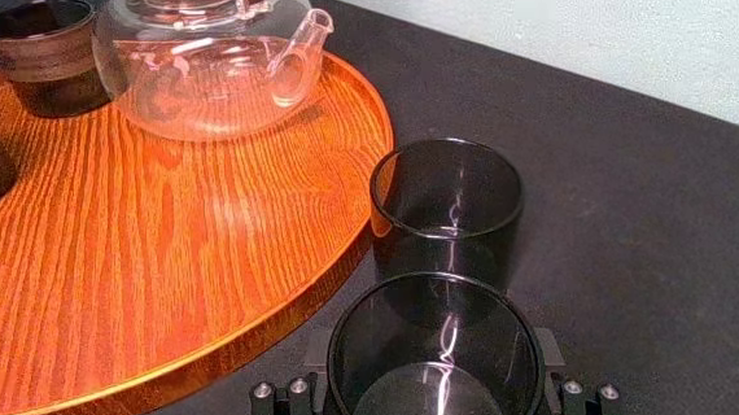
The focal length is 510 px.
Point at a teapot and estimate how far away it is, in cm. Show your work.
Pixel: (208, 43)
Endpoints: (104, 7), (310, 7)
Size in the image = 310 - 104 = 206 px
Real size ≈ 12.5 cm
Depth = focal length * real size / size in the image = 510 * 12.5 / 206 = 30.9 cm
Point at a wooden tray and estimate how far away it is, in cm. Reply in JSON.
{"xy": [158, 260], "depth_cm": 25.5}
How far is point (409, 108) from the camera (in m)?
0.37
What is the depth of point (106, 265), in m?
0.25
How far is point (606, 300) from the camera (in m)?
0.24
